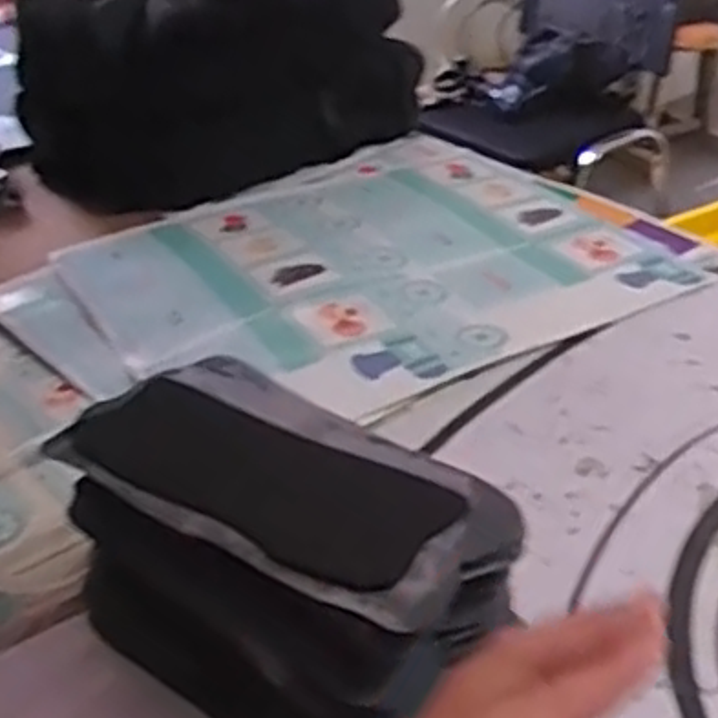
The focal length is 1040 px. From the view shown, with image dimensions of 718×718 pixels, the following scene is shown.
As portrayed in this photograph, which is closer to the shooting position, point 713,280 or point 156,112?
point 713,280

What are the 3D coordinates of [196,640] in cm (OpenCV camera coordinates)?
(-9.0, 15.6, 59.9)

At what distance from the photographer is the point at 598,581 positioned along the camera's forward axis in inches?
23.46

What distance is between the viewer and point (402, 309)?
836 mm

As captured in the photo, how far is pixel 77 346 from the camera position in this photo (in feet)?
2.776

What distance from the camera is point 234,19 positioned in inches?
38.58

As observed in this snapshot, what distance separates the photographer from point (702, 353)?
2.550 ft

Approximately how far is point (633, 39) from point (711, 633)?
1776 mm

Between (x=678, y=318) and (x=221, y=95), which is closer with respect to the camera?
(x=678, y=318)

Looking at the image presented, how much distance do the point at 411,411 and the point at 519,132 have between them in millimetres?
1462

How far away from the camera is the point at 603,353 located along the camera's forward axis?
0.784 m

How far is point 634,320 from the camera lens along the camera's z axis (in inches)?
32.31

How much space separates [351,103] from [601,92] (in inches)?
45.34

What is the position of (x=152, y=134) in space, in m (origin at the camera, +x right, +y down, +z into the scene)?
(-0.202, -0.221, 1.023)

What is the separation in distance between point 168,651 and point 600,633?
366mm

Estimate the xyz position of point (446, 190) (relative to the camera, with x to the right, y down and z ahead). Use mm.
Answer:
(90, -173, 1059)

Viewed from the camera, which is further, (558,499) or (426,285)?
(426,285)

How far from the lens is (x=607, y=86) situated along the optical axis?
211.4 cm

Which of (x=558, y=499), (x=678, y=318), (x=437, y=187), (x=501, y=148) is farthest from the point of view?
(x=501, y=148)

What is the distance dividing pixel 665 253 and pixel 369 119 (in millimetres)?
392

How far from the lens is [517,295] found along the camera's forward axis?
0.865m

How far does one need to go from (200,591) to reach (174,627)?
0.030 meters

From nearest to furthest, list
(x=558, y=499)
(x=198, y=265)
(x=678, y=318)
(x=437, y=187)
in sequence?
(x=558, y=499), (x=678, y=318), (x=198, y=265), (x=437, y=187)
